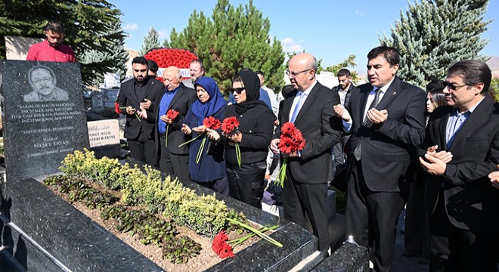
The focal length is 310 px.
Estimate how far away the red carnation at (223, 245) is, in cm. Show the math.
Endpoints: (220, 230), (231, 257)
True span ≈ 20.6 cm
Apparent span = √((231 - 220)² + (257 - 230)²) = 29 px
Depth = focal length × true span / apparent span = 310 × 20.6 / 29 = 220.2 cm
